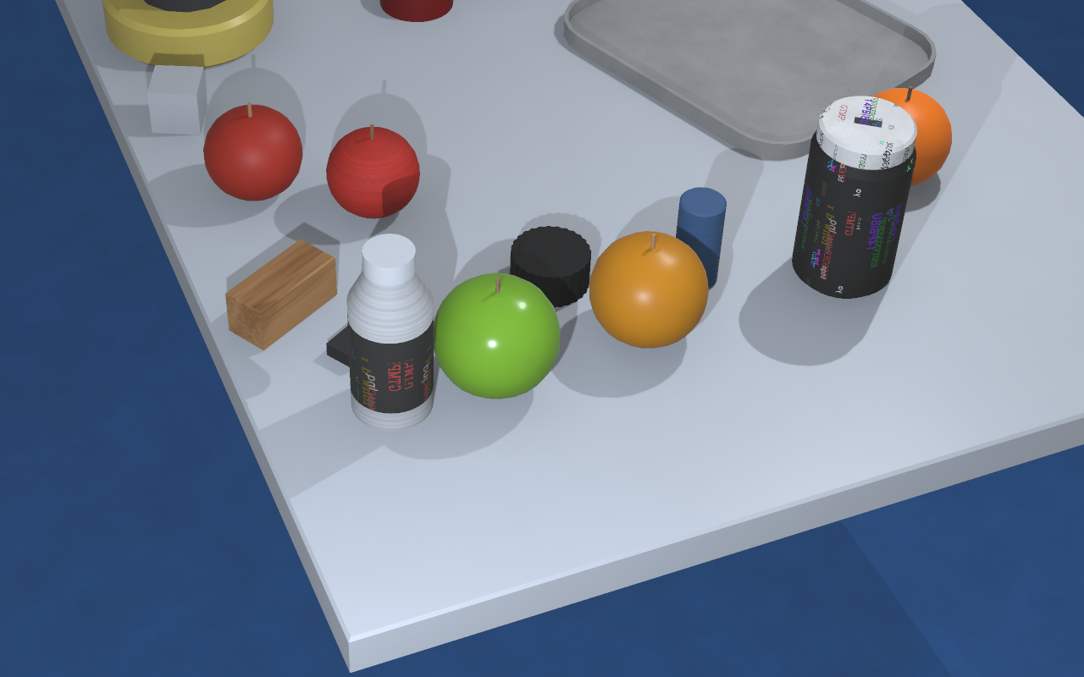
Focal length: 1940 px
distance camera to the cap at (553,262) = 1.23 metres
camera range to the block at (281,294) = 1.19 metres
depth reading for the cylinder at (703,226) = 1.21 metres
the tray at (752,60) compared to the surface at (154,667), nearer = the tray at (752,60)
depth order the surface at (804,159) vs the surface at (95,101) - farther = the surface at (95,101)
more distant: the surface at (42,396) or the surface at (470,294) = the surface at (42,396)
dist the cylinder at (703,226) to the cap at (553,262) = 0.10 metres
